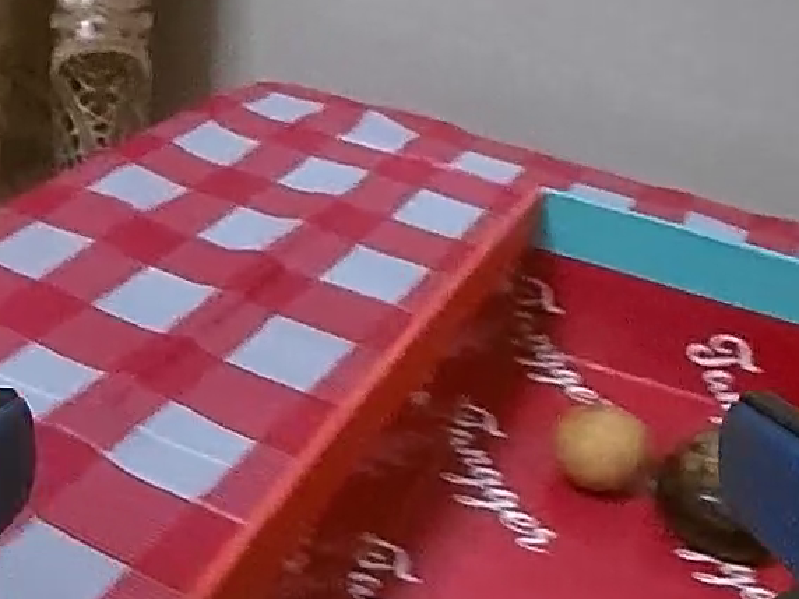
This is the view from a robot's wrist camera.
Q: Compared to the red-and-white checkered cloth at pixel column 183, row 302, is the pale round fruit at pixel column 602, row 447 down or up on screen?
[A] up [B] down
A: B
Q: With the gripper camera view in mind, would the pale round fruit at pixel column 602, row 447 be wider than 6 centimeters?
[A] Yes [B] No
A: B
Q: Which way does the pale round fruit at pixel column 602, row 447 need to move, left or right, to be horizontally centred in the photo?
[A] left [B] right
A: A
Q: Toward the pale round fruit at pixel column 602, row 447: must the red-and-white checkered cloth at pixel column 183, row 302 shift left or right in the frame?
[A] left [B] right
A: B
